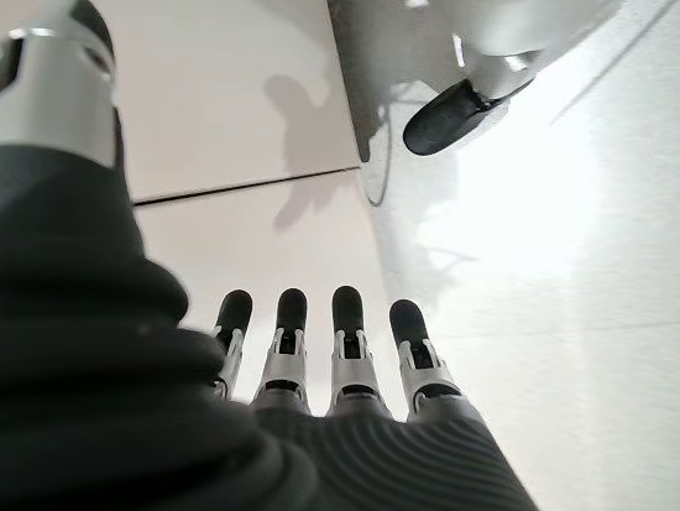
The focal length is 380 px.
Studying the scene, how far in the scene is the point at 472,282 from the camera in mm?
588

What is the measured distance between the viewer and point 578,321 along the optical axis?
0.57 m

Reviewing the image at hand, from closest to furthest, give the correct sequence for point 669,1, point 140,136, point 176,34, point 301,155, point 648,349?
1. point 140,136
2. point 176,34
3. point 301,155
4. point 669,1
5. point 648,349

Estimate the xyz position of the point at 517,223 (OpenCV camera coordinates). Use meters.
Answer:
(0.238, -0.046, 0.554)

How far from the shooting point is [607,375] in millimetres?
583

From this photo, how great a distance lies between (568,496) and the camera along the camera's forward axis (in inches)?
25.16

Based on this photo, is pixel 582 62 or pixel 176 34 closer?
pixel 176 34

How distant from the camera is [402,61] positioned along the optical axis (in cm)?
53.4

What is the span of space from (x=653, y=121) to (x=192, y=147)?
0.55 meters

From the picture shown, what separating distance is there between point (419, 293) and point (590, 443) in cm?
30.2

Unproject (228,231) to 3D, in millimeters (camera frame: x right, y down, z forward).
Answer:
(-62, -13, 209)

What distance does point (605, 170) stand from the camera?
0.52 m

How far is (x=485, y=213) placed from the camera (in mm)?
559

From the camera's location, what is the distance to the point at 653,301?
21.55 inches

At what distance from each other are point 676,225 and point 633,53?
212 mm

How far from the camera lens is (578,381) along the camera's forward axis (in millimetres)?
593

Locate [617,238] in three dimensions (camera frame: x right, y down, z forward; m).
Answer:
(0.346, -0.025, 0.536)

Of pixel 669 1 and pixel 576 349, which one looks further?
pixel 576 349

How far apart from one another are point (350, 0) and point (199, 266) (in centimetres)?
50.7

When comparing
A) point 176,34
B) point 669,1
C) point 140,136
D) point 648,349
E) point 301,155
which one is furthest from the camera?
point 648,349

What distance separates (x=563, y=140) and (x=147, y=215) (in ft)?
1.73

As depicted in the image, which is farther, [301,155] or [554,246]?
[554,246]

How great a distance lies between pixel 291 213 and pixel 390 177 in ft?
1.03
